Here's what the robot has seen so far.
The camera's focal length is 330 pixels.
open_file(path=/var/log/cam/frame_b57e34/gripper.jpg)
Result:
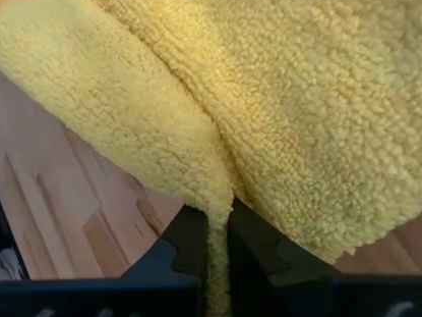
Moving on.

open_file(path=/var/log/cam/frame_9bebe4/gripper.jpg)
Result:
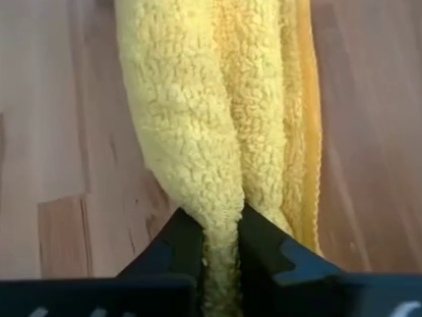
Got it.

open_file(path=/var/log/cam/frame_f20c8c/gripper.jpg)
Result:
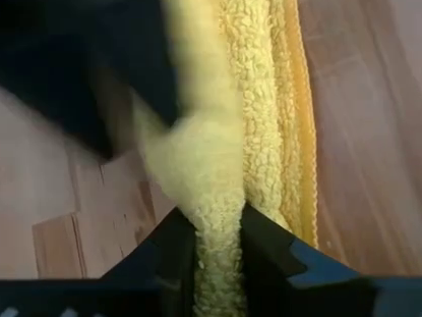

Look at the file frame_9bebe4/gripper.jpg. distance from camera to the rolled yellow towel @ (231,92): 10.5 centimetres
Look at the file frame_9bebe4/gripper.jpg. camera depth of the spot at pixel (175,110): 9.5 centimetres
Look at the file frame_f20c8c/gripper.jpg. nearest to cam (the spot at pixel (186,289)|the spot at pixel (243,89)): the spot at pixel (186,289)
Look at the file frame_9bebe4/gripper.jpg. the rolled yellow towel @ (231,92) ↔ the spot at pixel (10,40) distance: 17.2 centimetres
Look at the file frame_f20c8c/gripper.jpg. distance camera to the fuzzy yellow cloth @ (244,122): 10.3 centimetres
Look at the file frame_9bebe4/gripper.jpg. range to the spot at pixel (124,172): 14.6 centimetres
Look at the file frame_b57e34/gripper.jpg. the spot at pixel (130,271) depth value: 6.1 centimetres
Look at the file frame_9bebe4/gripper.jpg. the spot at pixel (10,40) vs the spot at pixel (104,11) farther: the spot at pixel (10,40)
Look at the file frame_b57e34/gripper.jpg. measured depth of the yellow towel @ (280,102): 9.8 centimetres
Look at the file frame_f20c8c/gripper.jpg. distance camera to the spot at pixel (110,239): 14.9 centimetres
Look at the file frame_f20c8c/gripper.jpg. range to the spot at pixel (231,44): 10.5 centimetres
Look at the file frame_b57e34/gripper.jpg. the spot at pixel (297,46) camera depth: 9.2 centimetres
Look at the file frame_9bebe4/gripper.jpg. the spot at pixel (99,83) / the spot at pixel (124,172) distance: 4.7 centimetres
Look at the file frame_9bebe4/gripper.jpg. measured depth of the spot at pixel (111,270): 14.6 centimetres
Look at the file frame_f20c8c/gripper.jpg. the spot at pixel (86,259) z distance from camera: 15.5 centimetres
